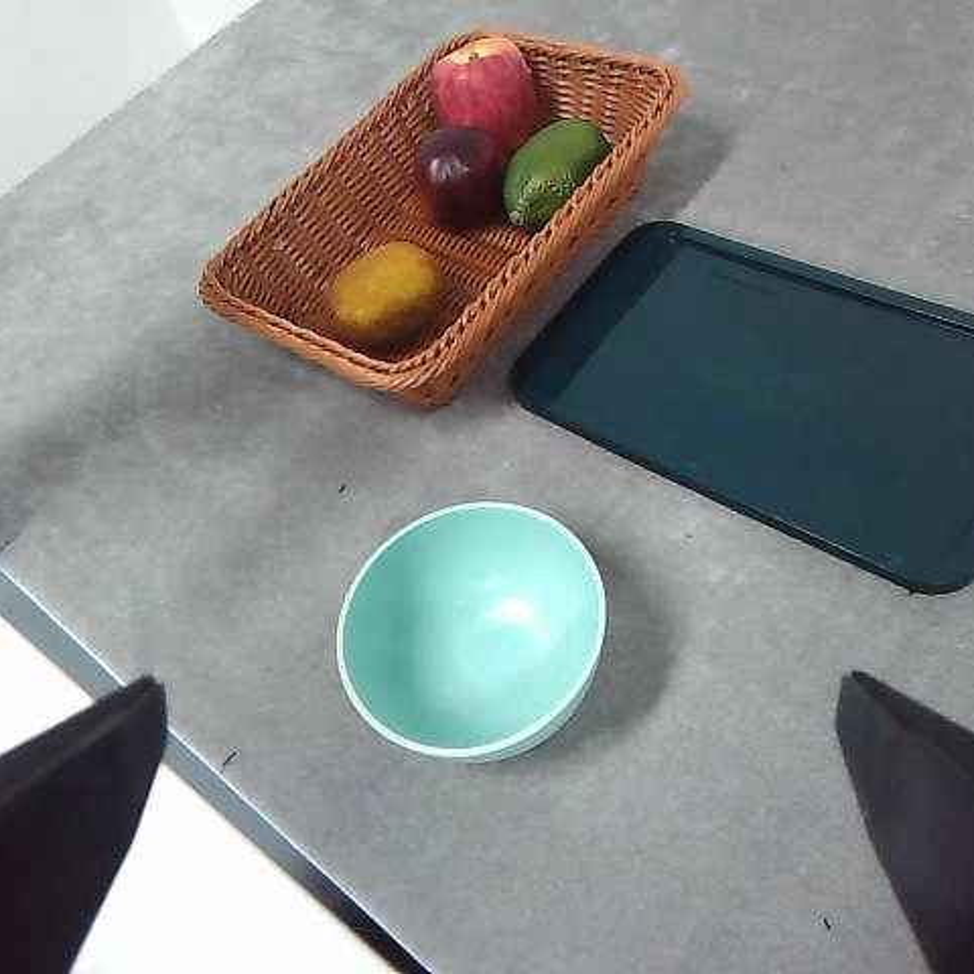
Does the left half of the photo contain less or more of the flat black tray located at column 800, row 396 than the right half?
(1) more
(2) less
-> (2)
Tapping the flat black tray located at column 800, row 396 on its left edge sends it which way, toward the centre or away from the centre of the image?
(1) toward the centre
(2) away from the centre
-> (2)
